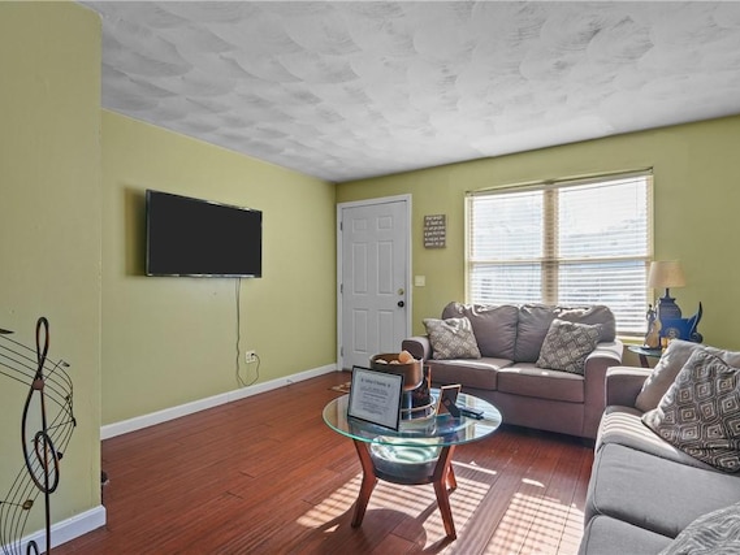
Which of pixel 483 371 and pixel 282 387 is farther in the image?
pixel 282 387

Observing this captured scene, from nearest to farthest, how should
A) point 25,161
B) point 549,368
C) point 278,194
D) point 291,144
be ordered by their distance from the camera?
point 25,161 → point 549,368 → point 291,144 → point 278,194

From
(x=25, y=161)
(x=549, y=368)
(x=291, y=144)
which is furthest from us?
(x=291, y=144)

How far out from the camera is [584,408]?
285 centimetres

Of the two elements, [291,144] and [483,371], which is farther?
[291,144]

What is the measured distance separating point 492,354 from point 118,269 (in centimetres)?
310

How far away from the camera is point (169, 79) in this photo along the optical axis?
8.51ft

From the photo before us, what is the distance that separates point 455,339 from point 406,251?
149 cm

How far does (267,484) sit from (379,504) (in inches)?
26.2

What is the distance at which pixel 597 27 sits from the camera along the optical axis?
2.08 m

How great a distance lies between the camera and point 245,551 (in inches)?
69.9

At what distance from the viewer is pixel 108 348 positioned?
3.06 m

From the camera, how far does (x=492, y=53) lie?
7.58ft

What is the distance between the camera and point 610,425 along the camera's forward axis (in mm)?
1954

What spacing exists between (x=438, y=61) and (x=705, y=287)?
2.76 m

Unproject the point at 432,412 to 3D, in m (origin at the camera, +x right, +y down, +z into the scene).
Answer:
(0.31, 0.67, 2.06)

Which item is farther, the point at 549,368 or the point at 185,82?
the point at 549,368

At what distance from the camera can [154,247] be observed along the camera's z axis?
326 centimetres

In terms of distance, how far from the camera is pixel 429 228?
460cm

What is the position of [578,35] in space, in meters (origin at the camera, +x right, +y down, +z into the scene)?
(1.08, -1.25, 2.15)

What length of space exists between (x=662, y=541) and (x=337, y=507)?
57.4 inches

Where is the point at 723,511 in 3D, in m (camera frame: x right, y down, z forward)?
(0.71, 0.47, 0.83)

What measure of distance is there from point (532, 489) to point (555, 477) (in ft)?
0.74
